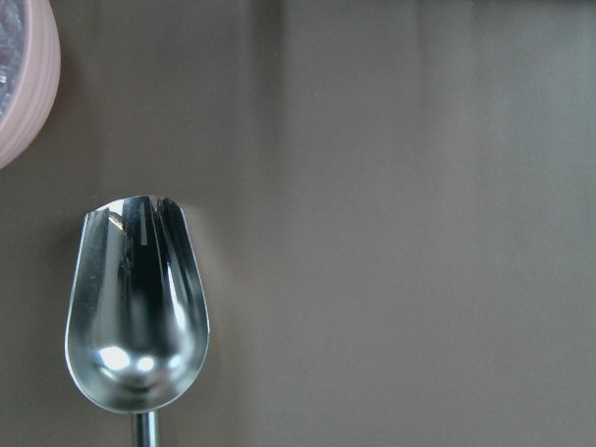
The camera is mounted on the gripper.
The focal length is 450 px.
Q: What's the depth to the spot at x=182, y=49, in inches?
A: Approximately 13.3 in
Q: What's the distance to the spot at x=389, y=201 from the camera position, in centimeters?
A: Approximately 34.1 cm
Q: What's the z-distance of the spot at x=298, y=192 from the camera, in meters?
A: Approximately 0.341 m
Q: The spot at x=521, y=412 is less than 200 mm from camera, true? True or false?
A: False
